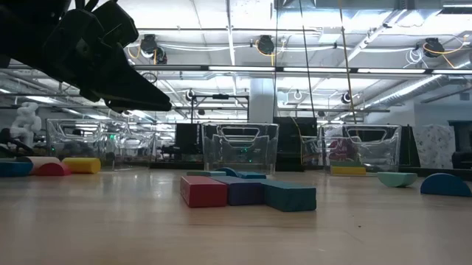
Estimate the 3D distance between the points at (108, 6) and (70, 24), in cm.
9.7
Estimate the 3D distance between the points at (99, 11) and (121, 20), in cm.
2.6
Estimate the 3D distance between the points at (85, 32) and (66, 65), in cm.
3.2
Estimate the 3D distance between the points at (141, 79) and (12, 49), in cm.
14.1
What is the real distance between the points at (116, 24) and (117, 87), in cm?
8.0
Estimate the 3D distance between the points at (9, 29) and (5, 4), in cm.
3.4
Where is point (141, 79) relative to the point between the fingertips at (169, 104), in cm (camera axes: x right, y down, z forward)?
-2.3, -2.5, -2.9
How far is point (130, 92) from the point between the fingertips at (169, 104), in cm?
4.8
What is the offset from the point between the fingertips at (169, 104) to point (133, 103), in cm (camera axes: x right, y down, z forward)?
-5.0, -0.2, 1.0
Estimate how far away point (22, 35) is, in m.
0.257
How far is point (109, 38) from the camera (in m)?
0.292
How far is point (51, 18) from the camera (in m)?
0.320
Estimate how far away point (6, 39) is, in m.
0.257
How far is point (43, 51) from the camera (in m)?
0.197
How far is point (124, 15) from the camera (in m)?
0.284
